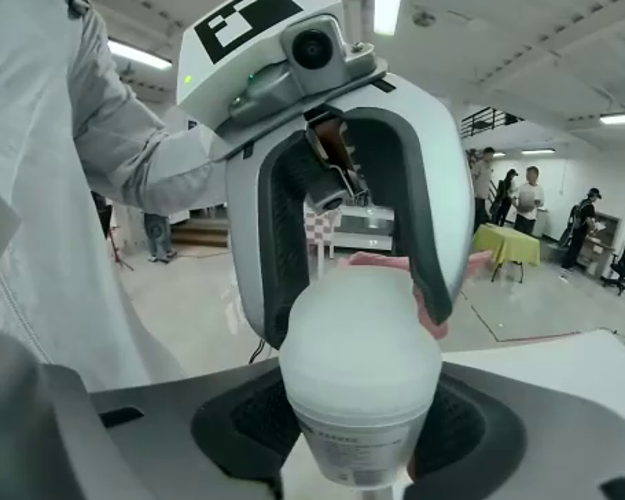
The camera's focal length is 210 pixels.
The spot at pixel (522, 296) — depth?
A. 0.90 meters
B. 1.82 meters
B.
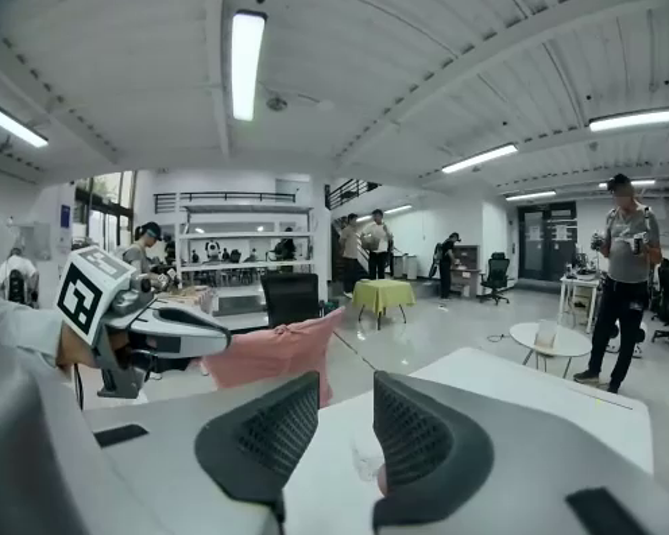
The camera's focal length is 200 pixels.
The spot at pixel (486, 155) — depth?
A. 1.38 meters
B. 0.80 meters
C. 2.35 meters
C.
